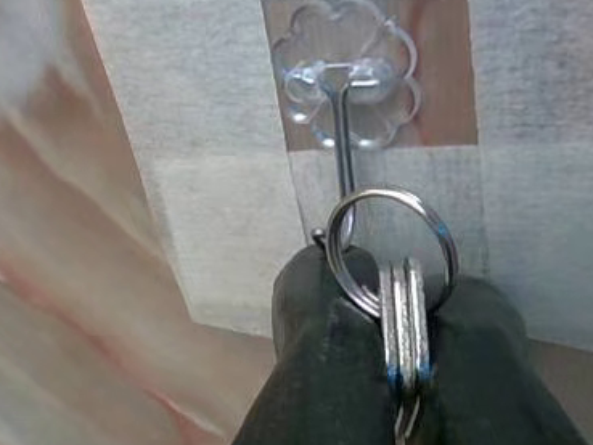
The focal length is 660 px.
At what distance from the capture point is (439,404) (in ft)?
0.227

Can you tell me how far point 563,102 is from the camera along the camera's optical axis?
0.085 meters

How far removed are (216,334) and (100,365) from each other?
0.050m

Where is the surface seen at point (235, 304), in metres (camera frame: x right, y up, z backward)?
(-0.013, -0.017, -0.137)

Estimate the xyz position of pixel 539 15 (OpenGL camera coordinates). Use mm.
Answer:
(31, 26, -81)

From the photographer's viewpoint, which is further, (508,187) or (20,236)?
(20,236)

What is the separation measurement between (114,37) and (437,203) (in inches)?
2.40

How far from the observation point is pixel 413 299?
0.295 feet

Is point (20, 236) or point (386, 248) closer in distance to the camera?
point (386, 248)

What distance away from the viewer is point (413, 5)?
8.8 cm

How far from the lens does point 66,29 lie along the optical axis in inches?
4.64

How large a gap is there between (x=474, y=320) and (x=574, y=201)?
23 mm

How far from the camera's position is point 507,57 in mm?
86

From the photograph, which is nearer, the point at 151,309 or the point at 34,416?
the point at 151,309

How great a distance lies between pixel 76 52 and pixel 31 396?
13.0 cm

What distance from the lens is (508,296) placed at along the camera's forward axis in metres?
0.104

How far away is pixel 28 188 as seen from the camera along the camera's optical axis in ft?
0.489

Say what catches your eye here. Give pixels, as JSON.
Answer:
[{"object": "clear flower-shaped adhesive hook", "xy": [346, 98]}, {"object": "round split ring", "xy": [399, 294]}]
